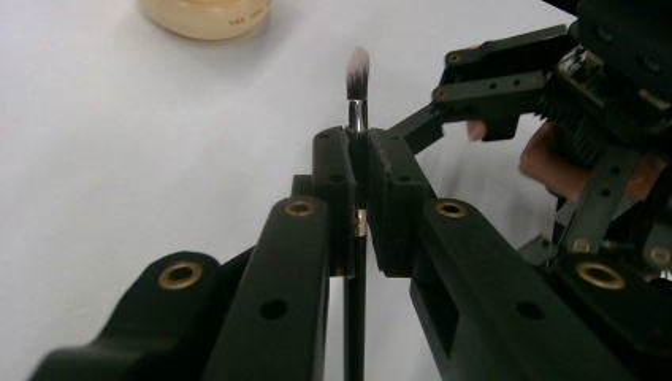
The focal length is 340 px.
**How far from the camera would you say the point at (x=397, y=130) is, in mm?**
around 169 mm

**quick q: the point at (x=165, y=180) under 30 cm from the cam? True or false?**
true

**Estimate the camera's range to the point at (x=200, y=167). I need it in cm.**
around 21.3 cm

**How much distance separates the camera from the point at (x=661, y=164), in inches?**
around 5.4 in

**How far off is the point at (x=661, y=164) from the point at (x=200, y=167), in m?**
around 0.228 m

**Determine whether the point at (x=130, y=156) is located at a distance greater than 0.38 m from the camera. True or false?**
false

